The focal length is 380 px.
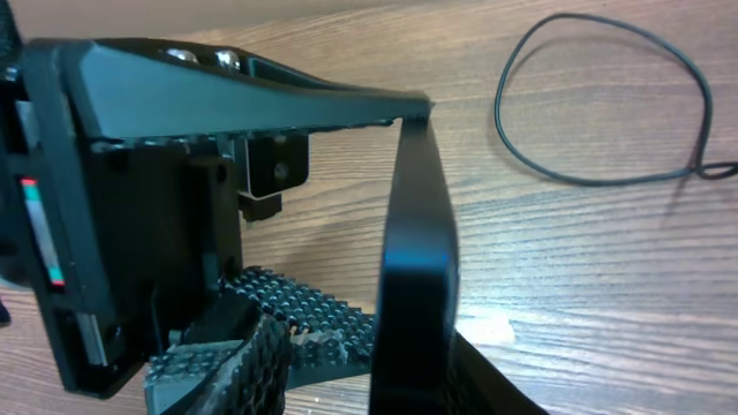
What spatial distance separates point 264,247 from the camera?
0.378 meters

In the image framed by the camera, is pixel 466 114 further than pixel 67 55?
Yes

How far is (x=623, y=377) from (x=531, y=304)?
0.077 m

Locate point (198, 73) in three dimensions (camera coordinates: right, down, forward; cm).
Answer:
(-3.5, -2.8, 7.9)

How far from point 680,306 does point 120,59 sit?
0.366 m

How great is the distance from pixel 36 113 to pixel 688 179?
41.3 cm

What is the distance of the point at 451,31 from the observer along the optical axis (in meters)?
0.433

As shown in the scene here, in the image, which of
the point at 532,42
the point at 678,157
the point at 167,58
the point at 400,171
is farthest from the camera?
the point at 532,42

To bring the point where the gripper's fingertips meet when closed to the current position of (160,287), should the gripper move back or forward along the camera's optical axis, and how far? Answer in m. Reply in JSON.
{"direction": "forward", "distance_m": 0.024}

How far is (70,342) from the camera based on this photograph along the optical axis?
109 millimetres

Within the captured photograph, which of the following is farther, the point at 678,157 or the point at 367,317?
the point at 678,157

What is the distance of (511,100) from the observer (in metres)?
0.379

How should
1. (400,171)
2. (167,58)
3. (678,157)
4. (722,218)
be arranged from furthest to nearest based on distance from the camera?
(678,157) > (722,218) > (167,58) > (400,171)

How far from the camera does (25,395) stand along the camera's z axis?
1.220 ft

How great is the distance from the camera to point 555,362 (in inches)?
11.10

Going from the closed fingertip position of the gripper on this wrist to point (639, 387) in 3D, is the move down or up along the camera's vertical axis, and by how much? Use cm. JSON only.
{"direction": "down", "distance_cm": 9.5}

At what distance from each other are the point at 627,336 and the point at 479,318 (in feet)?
0.353

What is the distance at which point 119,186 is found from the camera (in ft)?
0.318

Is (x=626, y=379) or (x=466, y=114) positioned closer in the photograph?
(x=626, y=379)

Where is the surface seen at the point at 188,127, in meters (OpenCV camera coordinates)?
(-0.039, -0.017, 0.082)

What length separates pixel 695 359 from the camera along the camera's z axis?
263 millimetres

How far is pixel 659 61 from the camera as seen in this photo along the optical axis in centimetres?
36.0

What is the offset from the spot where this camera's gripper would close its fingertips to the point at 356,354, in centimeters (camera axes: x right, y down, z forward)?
(-0.3, 1.1, 2.2)

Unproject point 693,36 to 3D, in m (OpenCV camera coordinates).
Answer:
(0.319, -0.165, 0.361)

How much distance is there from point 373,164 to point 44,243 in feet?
1.021

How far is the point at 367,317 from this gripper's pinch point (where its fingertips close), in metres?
0.039

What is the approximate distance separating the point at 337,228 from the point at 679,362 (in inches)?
11.28
